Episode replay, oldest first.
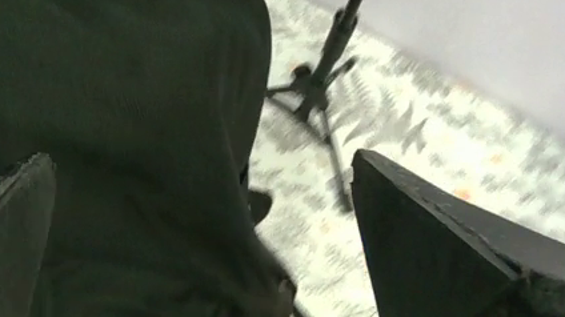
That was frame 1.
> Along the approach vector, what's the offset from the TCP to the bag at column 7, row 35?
3.1 centimeters
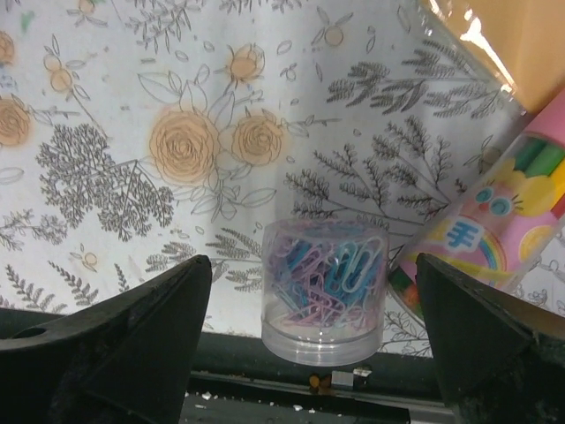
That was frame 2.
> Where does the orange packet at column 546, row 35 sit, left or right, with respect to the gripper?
Right
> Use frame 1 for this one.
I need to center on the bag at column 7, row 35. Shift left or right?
Left
